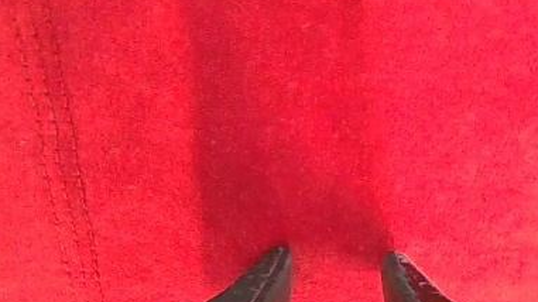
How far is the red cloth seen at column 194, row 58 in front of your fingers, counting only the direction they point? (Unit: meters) 0.021 meters more.
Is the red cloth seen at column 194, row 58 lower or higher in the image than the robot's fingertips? In the image, the red cloth seen at column 194, row 58 appears higher than the robot's fingertips.
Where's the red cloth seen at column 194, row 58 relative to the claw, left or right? left
